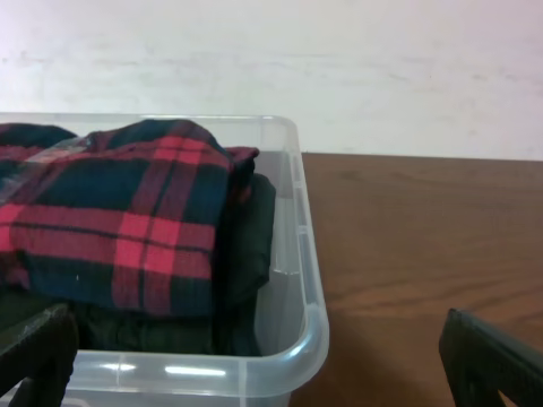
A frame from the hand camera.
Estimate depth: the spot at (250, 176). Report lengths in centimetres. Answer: 27.6
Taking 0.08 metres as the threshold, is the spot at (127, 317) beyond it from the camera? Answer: Yes
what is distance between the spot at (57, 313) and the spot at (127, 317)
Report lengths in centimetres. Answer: 10.5
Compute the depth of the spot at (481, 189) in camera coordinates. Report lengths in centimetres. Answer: 52.6
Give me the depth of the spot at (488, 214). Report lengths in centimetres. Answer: 47.0
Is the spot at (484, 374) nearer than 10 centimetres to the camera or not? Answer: Yes
